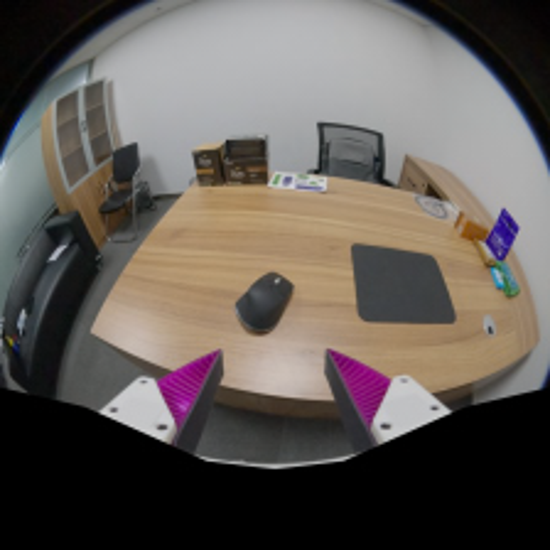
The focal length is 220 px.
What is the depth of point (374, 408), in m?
0.079
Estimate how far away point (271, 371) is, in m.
0.305
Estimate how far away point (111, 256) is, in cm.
154.4
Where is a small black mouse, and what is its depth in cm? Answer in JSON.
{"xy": [261, 308], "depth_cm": 33.6}
